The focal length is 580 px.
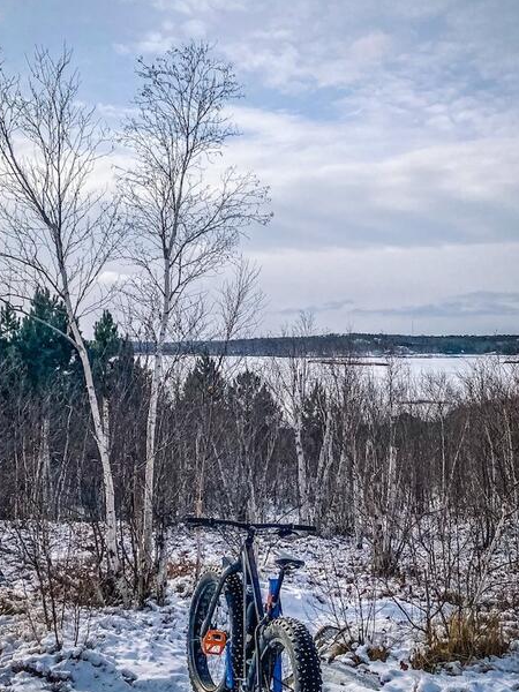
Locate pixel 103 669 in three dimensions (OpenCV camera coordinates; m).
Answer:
(-1.49, 3.07, 5.70)

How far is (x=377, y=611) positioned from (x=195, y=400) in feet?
26.0

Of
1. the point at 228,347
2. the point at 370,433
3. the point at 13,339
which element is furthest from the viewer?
the point at 13,339

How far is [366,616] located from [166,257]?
577 cm

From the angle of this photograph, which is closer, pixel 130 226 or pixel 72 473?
pixel 130 226

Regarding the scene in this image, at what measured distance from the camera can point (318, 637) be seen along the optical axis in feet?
22.8

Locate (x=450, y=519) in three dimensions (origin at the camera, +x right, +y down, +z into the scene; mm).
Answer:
(2790, 2530, 8753)

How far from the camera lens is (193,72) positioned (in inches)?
333

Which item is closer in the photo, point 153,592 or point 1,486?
point 153,592

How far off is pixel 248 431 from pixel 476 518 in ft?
44.0

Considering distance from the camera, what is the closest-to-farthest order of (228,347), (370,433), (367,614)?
(367,614)
(228,347)
(370,433)

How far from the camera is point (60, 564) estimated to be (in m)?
8.54

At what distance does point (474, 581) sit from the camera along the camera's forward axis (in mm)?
7119

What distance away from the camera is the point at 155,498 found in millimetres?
10357

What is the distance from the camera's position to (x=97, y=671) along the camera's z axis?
5635mm

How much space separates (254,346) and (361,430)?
6883 millimetres

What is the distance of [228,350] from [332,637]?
266 inches

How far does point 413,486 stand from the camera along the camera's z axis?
1231 cm

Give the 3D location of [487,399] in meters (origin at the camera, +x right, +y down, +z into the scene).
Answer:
(7.71, 1.79, 20.01)

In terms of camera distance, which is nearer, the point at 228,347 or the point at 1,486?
the point at 228,347

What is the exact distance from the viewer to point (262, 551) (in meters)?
13.5

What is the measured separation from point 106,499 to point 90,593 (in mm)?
1186

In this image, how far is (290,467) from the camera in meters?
31.7
